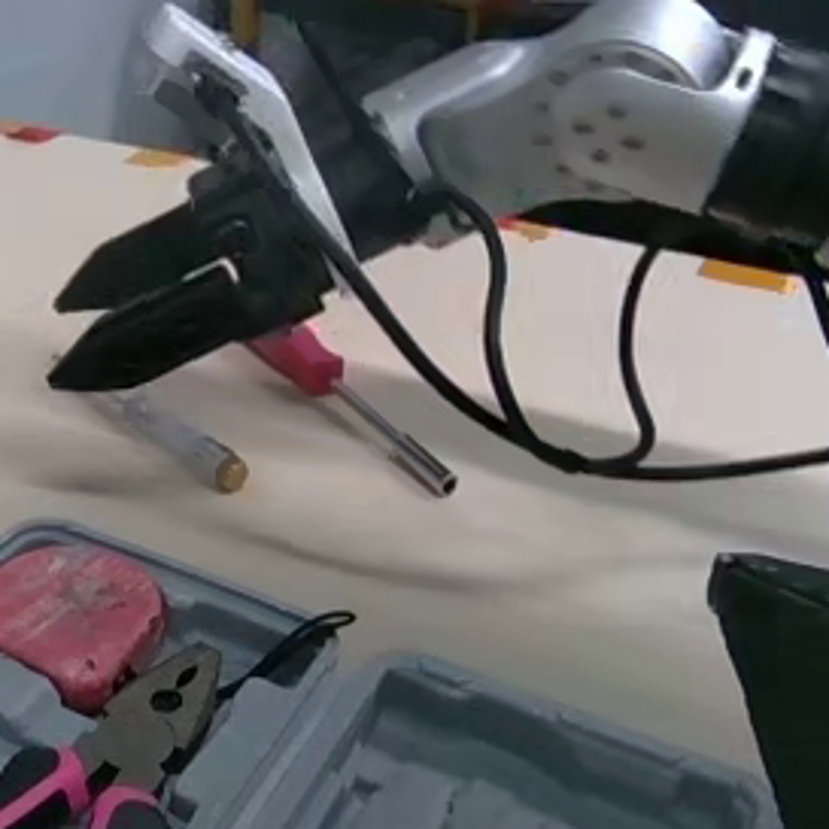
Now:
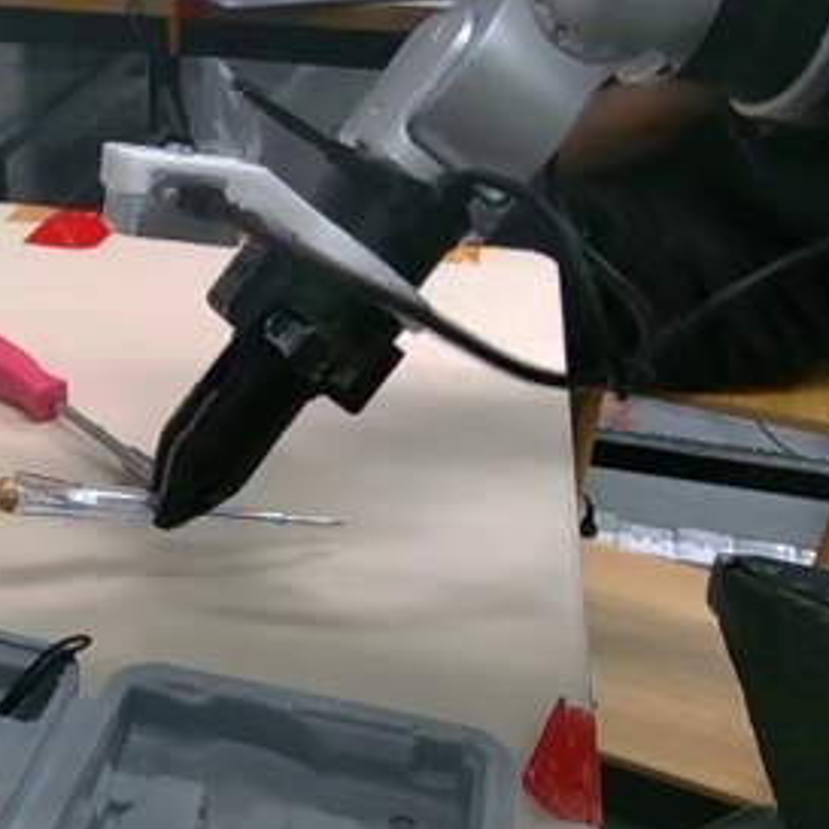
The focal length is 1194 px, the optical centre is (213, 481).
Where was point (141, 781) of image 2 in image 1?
[390, 765]
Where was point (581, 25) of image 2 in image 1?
moved
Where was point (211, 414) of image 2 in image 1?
moved
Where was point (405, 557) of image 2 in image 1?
[679, 584]
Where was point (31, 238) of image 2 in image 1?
hidden
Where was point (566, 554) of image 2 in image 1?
out of view
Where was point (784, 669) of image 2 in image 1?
on the gripper
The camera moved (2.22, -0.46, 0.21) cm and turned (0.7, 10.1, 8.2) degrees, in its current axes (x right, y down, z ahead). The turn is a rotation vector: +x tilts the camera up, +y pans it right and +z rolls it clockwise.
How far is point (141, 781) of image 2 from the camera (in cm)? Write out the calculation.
In image 1: (390, 765)
Lens distortion: small
Without the rotation = (390, 765) rotated by (-0.7, -10.1, -8.2) degrees = (218, 764)
Shift in x = 218 - 141 = 77 px
Pixels from centre = 218 - 213 = 5 px
Depth = (focal length · move right - pixels from centre · move ahead) / shift = (1194 · 2.22 - 5 · 0.21) / 77 = (2650.68 - 1.05) / 77 = 2649.63 / 77 = 34.4 cm
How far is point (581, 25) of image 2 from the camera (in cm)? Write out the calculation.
In image 1: it moved, so can't triangulate
Depth ≈ 36.0 cm
